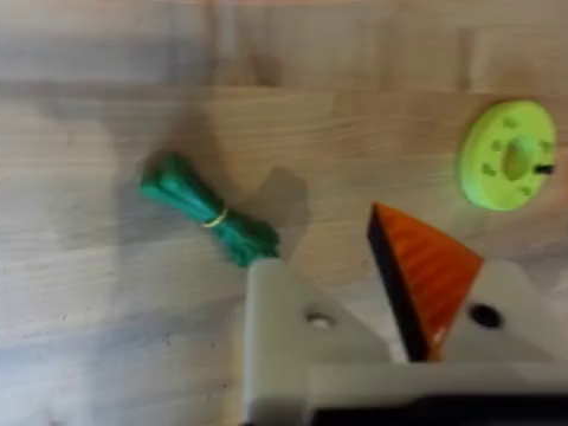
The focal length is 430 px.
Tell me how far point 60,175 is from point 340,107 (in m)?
0.19

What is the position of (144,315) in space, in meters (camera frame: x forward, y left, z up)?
(0.270, 0.089, -0.066)

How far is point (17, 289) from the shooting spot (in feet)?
0.77

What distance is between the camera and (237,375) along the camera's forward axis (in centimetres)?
30.6

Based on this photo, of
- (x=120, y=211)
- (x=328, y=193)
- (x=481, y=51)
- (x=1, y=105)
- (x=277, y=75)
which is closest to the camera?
(x=1, y=105)

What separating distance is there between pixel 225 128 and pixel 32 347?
17.5 cm

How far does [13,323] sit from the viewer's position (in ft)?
0.77

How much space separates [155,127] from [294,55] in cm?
10.3

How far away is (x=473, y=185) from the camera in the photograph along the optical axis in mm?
365

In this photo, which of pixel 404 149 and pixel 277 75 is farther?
pixel 404 149

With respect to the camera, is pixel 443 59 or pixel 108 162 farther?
pixel 443 59

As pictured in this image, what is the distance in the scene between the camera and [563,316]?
470 millimetres

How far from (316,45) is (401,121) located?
9.1 cm

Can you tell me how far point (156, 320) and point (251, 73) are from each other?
0.17 m

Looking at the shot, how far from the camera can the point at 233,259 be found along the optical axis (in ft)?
0.95

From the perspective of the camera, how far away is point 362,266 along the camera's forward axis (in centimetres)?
34.3

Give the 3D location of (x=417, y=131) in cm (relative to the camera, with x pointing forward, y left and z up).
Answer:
(34.4, -10.3, 6.3)

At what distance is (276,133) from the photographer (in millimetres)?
291

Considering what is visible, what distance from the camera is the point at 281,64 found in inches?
11.15

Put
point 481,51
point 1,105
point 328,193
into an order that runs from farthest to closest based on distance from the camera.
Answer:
1. point 481,51
2. point 328,193
3. point 1,105

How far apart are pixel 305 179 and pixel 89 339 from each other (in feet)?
0.58

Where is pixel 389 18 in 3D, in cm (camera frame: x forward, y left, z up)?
(31.2, -7.4, 13.8)

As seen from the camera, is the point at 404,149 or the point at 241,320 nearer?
the point at 241,320
